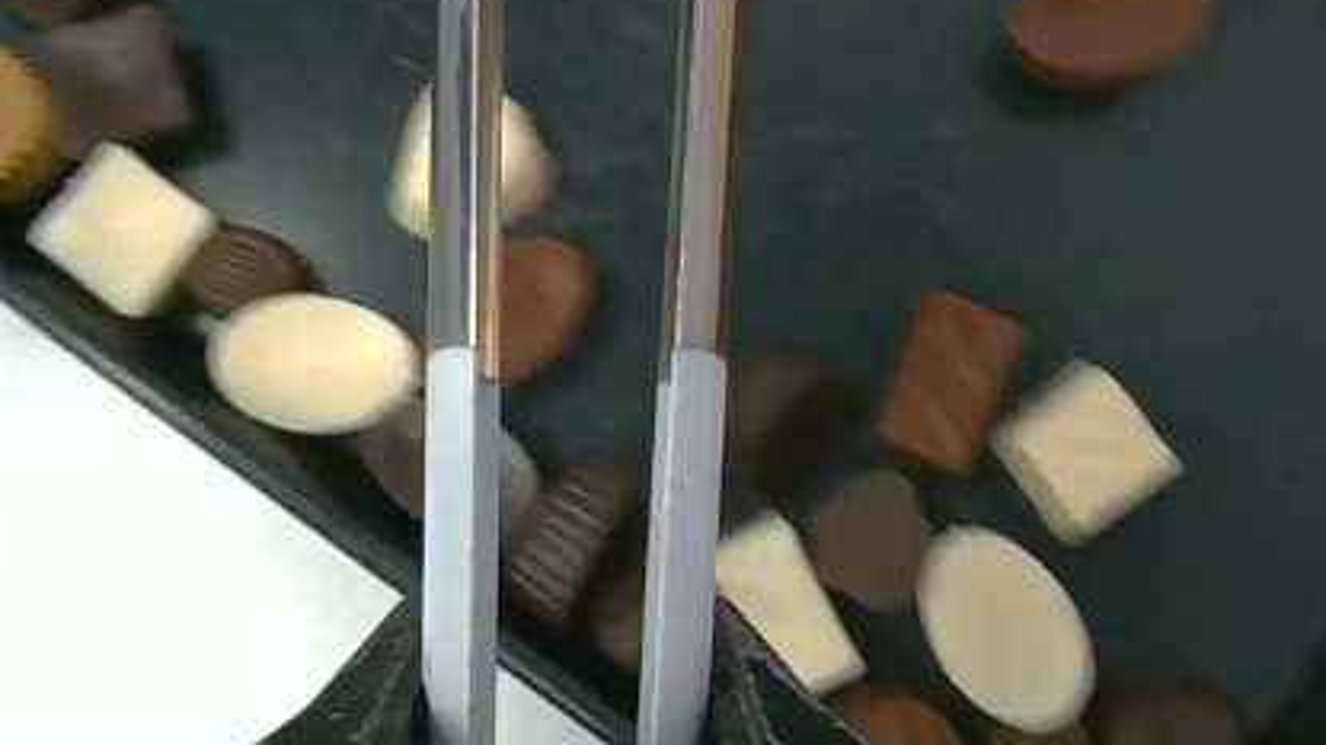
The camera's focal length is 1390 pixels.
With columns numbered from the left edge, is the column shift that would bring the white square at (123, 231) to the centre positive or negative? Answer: Positive
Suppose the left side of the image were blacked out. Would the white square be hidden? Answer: Yes
